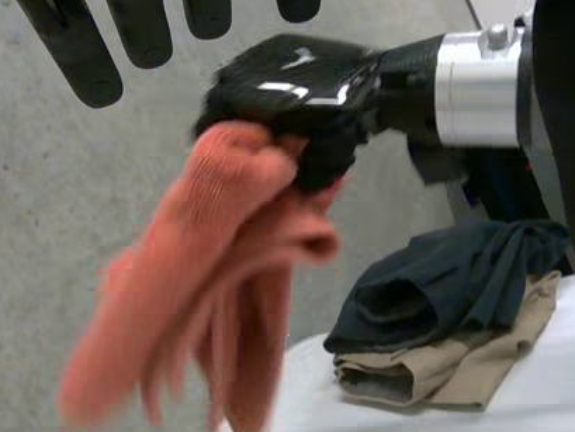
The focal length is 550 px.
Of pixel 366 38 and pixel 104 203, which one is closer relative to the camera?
pixel 104 203

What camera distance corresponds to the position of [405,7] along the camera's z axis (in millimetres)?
1894

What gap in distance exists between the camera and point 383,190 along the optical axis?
1.394 meters

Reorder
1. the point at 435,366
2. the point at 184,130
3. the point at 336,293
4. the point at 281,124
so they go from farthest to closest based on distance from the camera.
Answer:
the point at 336,293
the point at 184,130
the point at 435,366
the point at 281,124

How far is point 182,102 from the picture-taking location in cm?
94.8

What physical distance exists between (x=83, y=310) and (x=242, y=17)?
2.357ft

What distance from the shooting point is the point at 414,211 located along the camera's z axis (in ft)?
4.891

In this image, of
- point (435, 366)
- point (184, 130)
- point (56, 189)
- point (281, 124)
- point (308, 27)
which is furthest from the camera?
point (308, 27)

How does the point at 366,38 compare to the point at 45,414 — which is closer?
the point at 45,414

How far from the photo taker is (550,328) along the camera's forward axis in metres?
0.593

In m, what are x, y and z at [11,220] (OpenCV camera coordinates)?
(-0.330, 0.005, 0.674)

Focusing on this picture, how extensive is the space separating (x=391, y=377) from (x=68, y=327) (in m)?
0.395

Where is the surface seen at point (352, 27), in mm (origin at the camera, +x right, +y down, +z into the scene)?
(181, -525, 1538)

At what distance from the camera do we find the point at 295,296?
102.2 centimetres

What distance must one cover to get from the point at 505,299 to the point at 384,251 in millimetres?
739

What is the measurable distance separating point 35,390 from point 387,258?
475mm

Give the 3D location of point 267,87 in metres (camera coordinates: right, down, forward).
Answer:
(-0.011, -0.073, 0.317)

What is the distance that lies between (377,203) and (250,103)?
1.068 meters

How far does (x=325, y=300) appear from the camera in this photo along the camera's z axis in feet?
3.555

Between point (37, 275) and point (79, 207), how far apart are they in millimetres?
111

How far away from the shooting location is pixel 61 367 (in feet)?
2.172

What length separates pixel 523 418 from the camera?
0.477 m

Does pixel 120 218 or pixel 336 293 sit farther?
pixel 336 293
